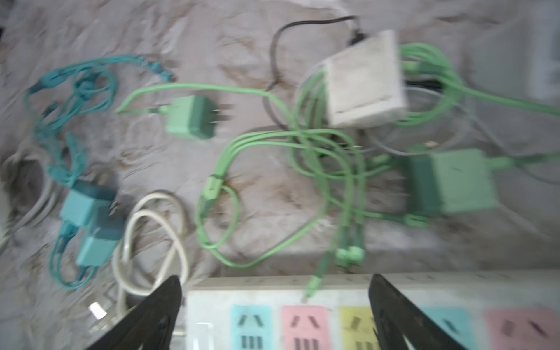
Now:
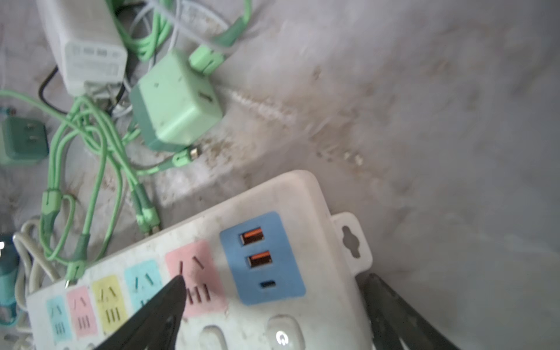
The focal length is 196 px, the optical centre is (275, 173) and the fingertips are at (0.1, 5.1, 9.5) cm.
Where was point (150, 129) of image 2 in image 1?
[436, 199]
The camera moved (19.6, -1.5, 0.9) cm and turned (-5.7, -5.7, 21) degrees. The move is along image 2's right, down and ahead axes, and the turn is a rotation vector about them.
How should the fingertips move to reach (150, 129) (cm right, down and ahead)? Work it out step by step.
Match in image 1: (436, 199)
Lens distortion: small
Without the rotation = (436, 199) rotated by (5.7, 5.7, -21) degrees = (467, 112)
Disparity in x = 467 - 150 = 317 px
Pixels from centre = 467 - 275 = 192 px
Depth = (focal length × move right - pixels from centre × move ahead) / disparity = (196 × 19.6 - 192 × 0.9) / 317 = (3841.6 - 172.8) / 317 = 3668.8 / 317 = 11.6 cm
Right of the camera = (x - centre x) × depth / focal length = (150 - 275) × 11.6 / 196 = -7.4 cm
Down from the camera = (y - centre y) × depth / focal length = (129 - 173) × 11.6 / 196 = -2.6 cm
From the fingertips = (right, down, depth) - fingertips = (-7.4, -2.6, 11.6) - (0.1, 5.1, 9.5) = (-7.5, -7.7, 2.1) cm
Would closing now pinch that exact spot? no
